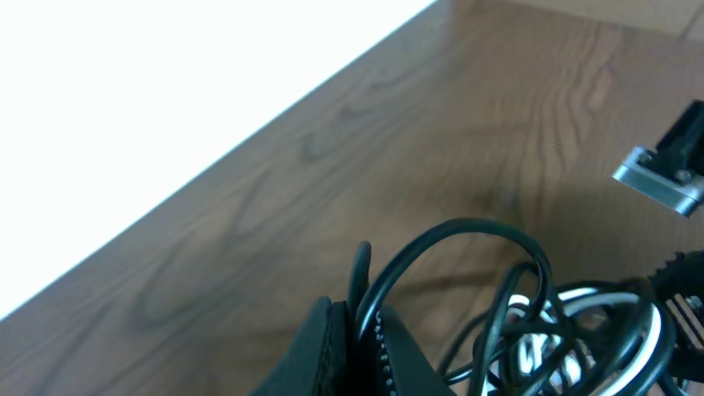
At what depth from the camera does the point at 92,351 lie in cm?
29.3

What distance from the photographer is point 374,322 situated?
8.5cm

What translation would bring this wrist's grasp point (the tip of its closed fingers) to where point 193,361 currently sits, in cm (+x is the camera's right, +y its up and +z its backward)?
(-12.9, -9.7, -19.0)

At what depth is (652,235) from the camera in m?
0.340

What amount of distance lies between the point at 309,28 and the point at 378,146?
18.6cm

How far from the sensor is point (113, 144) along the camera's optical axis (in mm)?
330

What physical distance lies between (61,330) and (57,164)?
0.143m

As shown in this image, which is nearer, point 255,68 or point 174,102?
point 174,102

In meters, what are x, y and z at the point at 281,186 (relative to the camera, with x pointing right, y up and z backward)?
(-0.083, 0.014, -0.405)

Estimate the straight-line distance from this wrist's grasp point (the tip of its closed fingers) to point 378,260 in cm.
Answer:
24.5

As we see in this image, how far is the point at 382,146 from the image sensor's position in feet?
1.444

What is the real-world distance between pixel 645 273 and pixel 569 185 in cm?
11.1

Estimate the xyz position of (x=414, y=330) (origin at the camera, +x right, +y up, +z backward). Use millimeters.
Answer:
(49, -109, -293)

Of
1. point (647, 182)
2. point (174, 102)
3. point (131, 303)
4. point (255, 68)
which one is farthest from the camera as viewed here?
point (255, 68)

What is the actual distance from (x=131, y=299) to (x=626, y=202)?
1.623 ft

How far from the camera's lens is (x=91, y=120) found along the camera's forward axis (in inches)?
12.07

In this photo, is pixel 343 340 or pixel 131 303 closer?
pixel 343 340

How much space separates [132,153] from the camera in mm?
349

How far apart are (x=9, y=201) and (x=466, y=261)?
38.8 centimetres

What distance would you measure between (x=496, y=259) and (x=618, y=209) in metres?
0.149

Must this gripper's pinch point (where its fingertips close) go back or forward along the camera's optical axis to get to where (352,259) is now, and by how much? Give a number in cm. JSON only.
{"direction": "forward", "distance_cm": 24.4}

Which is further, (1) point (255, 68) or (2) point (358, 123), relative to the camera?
(2) point (358, 123)

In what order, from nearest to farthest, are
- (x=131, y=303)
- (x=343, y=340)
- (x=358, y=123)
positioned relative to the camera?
(x=343, y=340) < (x=131, y=303) < (x=358, y=123)

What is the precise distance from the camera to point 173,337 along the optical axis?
0.298 meters

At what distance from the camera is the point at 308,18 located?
1.508 feet

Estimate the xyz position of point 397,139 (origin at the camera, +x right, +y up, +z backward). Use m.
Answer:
(0.054, 0.074, -0.448)

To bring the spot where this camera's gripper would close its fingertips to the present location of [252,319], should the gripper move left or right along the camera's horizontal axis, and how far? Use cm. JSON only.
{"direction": "left", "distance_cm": 8.6}
